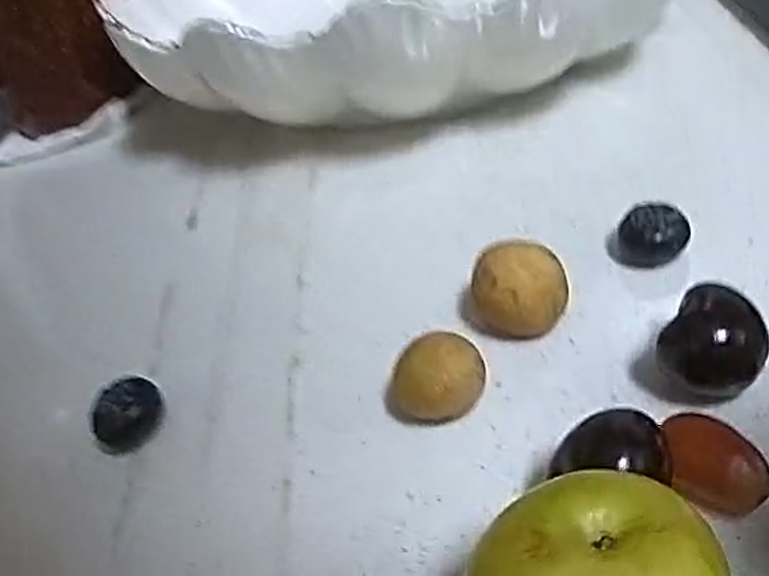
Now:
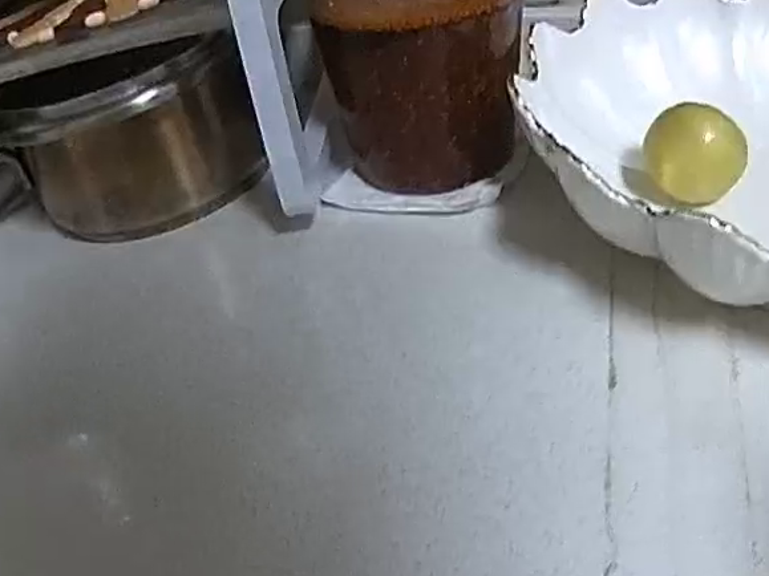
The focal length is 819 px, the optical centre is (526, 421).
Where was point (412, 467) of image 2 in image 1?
[9, 339]
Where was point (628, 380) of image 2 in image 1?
[209, 219]
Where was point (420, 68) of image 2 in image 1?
[31, 12]
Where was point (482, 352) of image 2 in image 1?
[87, 233]
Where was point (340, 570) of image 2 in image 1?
out of view
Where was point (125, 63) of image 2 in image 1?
out of view
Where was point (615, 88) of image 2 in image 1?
out of view
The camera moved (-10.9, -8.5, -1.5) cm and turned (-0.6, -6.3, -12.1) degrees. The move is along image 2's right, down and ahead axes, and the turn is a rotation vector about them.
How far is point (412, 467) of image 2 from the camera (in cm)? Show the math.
In image 1: (9, 339)
Lens distortion: too large to triangulate
Depth by eye ~ 28.8 cm
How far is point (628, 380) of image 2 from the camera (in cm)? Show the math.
In image 1: (209, 219)
Lens distortion: too large to triangulate
Depth by eye ~ 31.1 cm
